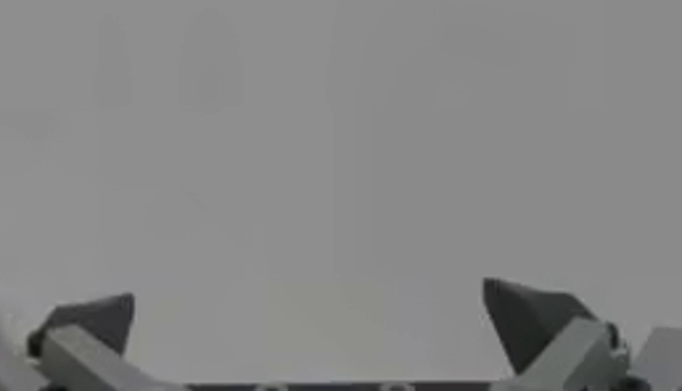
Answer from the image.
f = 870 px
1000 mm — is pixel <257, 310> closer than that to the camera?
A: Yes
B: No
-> A
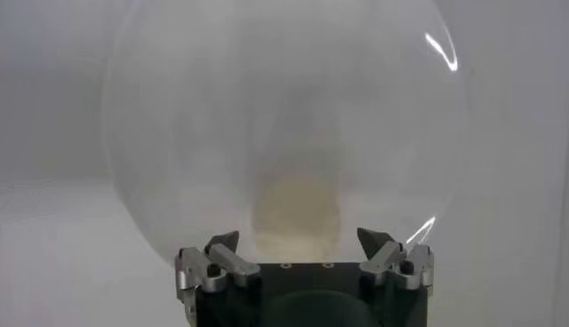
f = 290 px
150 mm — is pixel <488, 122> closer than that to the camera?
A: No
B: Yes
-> A
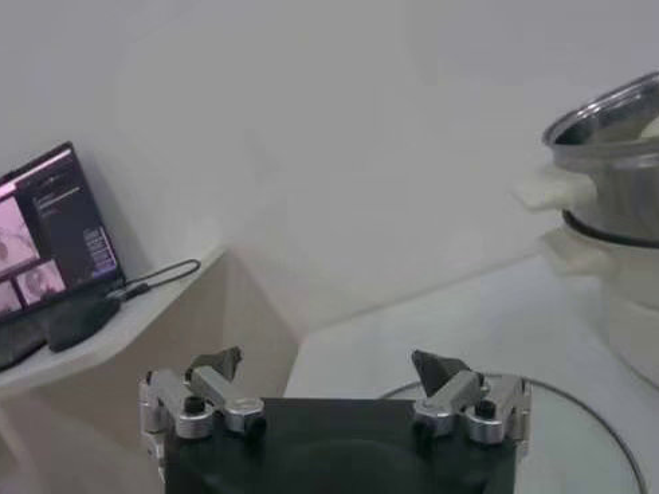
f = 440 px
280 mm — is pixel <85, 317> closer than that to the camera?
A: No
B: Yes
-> A
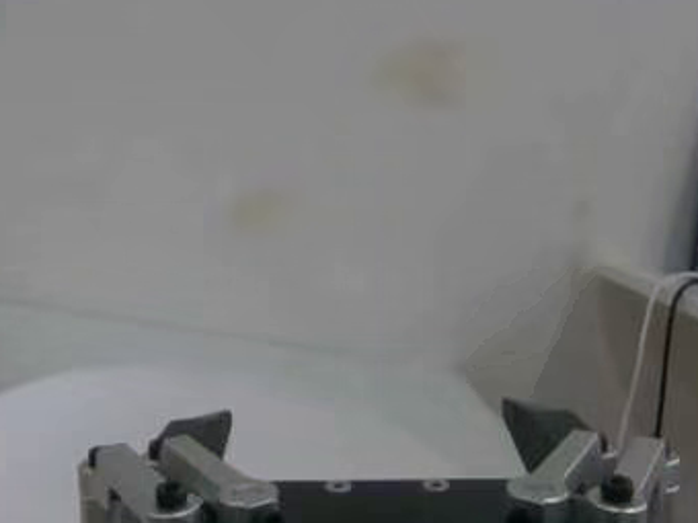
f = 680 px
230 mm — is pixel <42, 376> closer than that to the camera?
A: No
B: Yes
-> A
